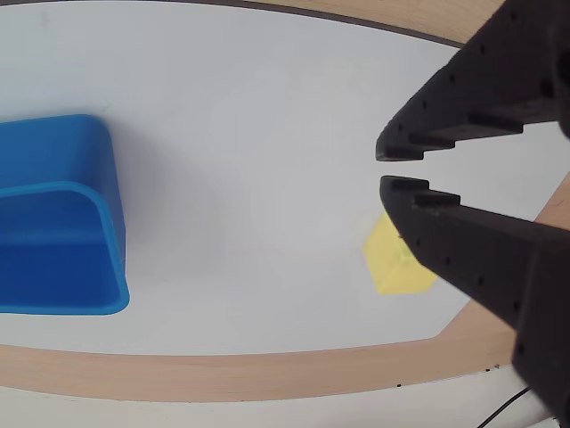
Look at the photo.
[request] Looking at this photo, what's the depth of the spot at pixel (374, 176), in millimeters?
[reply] 293
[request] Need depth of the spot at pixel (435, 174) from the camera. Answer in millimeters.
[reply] 297
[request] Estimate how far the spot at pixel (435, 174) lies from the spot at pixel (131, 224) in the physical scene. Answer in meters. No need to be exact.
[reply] 0.30
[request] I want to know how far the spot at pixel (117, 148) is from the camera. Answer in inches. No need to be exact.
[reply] 10
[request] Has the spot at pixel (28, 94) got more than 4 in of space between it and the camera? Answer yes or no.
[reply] Yes.
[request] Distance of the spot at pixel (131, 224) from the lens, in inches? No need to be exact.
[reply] 12
